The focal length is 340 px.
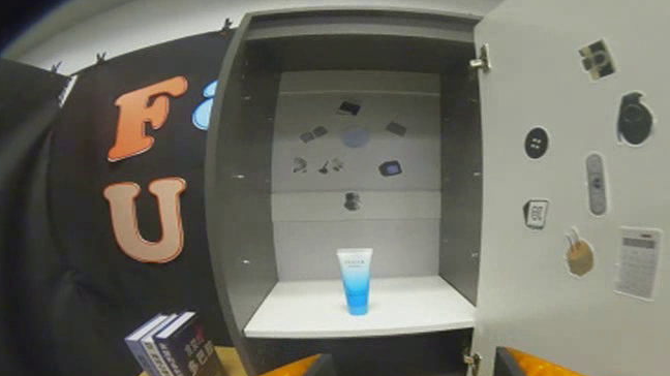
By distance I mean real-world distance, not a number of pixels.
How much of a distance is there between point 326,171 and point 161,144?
0.551 m

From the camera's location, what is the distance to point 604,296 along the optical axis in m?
0.196

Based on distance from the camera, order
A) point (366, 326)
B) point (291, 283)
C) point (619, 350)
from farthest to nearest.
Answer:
point (291, 283) > point (366, 326) > point (619, 350)

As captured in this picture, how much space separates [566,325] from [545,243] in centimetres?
10.2

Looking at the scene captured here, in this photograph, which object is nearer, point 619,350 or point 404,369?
point 619,350

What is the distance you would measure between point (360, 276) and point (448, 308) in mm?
173

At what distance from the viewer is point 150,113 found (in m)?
0.937

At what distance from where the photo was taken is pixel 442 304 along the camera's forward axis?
55.0cm

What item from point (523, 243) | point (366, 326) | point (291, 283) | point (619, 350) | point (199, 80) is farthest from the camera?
point (199, 80)

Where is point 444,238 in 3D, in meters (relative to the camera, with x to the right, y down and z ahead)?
(0.234, 0.122, 0.694)

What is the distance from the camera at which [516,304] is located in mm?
341

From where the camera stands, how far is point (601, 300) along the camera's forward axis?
0.652 feet

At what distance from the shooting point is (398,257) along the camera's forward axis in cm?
72.3

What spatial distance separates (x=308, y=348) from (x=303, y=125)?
592 millimetres

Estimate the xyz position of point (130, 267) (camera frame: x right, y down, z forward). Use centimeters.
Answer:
(-66.3, 23.9, 90.4)

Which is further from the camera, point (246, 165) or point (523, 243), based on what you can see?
point (246, 165)

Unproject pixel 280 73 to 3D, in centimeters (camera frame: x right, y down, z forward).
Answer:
(-13.5, -30.1, 73.4)

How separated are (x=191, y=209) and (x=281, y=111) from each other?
1.331ft

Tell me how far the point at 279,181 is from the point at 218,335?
1.931 ft

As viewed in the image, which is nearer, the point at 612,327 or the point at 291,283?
the point at 612,327

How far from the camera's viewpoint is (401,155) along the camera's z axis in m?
0.736

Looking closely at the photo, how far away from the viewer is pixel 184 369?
0.571m

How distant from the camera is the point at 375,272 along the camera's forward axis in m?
0.723
